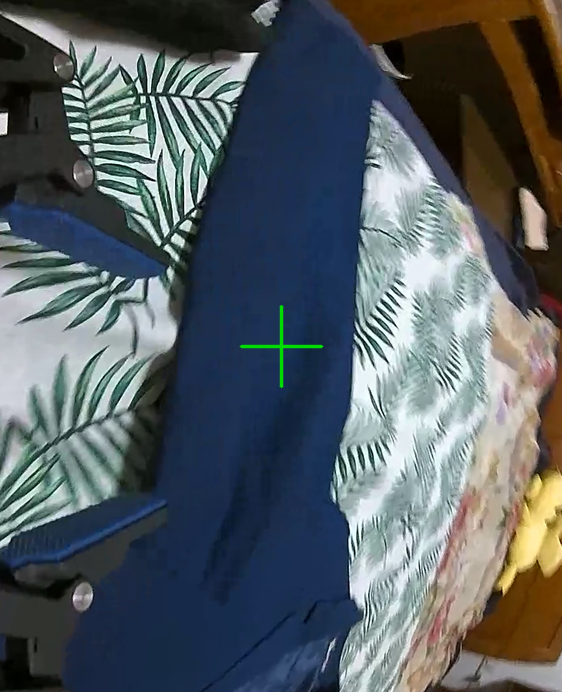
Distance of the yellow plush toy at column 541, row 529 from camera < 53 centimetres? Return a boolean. False
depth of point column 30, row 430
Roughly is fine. About 13 centimetres
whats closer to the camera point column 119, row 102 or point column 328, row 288 Point column 119, row 102
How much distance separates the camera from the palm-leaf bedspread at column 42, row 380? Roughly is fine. About 13 centimetres
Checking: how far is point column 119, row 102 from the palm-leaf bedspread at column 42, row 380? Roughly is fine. About 13 centimetres
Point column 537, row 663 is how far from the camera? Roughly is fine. About 105 centimetres
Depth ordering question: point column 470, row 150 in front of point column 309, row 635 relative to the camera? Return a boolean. False
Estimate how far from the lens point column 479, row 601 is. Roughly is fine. About 100 centimetres
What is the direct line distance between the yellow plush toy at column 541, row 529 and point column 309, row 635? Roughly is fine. About 123 centimetres
